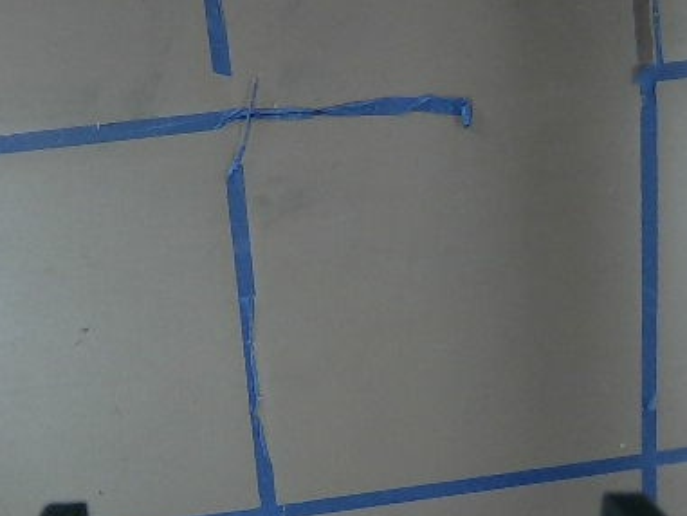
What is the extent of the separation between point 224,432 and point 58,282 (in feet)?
0.428

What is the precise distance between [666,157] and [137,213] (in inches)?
11.87

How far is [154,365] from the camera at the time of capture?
0.476 m

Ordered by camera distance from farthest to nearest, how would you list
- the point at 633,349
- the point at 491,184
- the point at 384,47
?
the point at 633,349, the point at 491,184, the point at 384,47

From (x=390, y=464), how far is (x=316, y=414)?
0.057m

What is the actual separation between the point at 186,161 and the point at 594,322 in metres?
0.258

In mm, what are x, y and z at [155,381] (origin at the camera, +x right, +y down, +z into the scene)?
(-108, 71, 479)

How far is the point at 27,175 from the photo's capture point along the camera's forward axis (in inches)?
17.22

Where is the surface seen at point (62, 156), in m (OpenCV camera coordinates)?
(-0.151, -0.055, 0.438)

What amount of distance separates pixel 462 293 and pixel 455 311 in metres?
0.011

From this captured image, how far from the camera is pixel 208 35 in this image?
43.4cm

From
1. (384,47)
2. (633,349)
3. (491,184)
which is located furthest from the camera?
(633,349)

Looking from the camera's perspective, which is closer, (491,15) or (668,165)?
(491,15)

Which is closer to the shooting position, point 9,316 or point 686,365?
point 9,316

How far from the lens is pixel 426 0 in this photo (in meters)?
0.448

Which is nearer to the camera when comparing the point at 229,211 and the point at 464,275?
the point at 229,211

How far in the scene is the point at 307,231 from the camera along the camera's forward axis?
1.543 ft

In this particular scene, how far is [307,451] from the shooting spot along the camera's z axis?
50.5 cm

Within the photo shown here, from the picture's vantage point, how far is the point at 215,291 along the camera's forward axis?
471mm

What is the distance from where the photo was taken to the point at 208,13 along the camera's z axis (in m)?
0.431

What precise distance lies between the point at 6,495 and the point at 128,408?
3.52 inches

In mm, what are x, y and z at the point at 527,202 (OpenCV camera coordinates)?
(104, -32, 487)

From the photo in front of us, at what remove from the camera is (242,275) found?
47.1 centimetres
